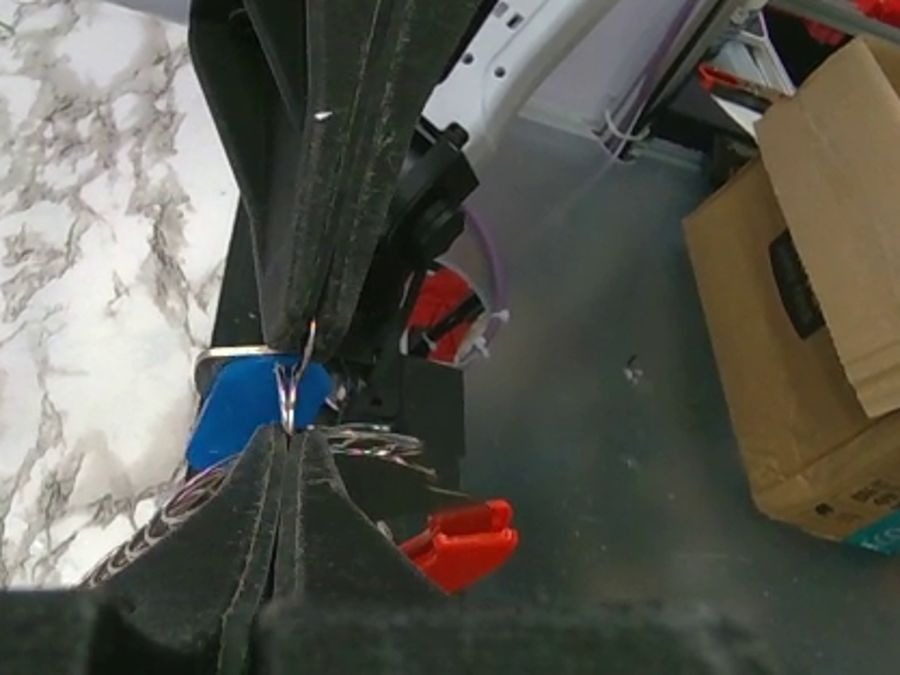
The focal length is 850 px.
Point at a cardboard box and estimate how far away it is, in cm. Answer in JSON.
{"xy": [855, 307], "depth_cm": 48.1}
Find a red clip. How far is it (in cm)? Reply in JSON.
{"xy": [467, 544], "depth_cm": 20.0}
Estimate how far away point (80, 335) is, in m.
0.482
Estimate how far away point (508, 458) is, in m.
0.524
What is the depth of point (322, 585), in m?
0.080
